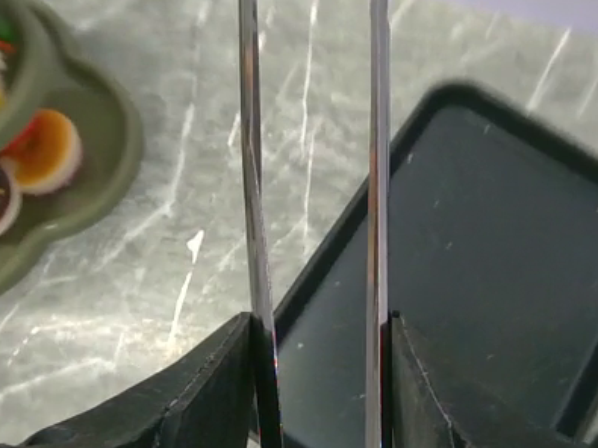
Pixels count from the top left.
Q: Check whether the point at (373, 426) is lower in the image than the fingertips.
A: yes
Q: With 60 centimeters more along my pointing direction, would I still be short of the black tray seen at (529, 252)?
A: no
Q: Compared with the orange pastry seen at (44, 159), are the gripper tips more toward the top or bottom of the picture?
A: bottom
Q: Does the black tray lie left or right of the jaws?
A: right
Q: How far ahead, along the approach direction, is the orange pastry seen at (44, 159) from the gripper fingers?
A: 25.8 centimeters
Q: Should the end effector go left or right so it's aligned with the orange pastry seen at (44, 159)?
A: left
